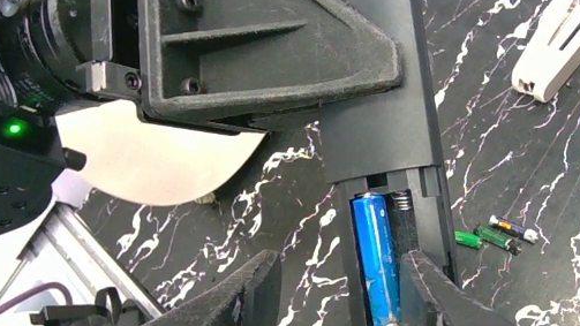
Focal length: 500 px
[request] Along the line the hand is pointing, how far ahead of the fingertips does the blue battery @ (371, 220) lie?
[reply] 0.011 m
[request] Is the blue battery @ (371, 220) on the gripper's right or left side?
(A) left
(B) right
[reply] B
